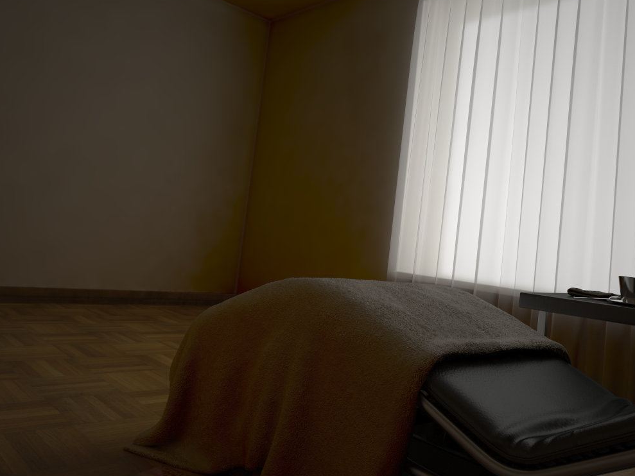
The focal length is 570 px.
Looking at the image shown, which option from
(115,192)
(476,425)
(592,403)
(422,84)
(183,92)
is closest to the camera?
(476,425)

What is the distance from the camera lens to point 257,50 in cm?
475

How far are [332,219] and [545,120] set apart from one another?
5.39 feet

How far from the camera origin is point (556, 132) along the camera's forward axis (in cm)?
278

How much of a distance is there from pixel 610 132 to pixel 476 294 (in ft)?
3.37

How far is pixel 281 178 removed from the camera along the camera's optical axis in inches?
177

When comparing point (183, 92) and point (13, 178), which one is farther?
point (183, 92)

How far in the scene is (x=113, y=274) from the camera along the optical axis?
4.08 metres

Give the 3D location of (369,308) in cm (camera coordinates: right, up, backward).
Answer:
(11, -14, -119)

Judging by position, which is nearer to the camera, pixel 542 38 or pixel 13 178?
pixel 542 38

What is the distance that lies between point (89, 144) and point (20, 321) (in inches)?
53.6

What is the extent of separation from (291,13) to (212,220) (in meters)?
1.84

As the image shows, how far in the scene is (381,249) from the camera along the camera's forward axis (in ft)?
12.0

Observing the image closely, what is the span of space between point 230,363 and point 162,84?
3.28 metres

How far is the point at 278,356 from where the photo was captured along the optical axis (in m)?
1.27

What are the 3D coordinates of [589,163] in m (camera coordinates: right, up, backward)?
(1.27, 0.35, -2.65)

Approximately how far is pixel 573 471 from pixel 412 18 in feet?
10.9

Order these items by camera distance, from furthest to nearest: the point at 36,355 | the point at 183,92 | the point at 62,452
1. the point at 183,92
2. the point at 36,355
3. the point at 62,452

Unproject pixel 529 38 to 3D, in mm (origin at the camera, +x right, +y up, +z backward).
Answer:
(1116, 1051, -2910)

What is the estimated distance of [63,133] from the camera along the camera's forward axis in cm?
376

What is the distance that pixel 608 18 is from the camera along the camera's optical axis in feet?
8.60

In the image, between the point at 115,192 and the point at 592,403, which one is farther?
the point at 115,192

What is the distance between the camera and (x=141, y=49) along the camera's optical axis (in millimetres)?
4069
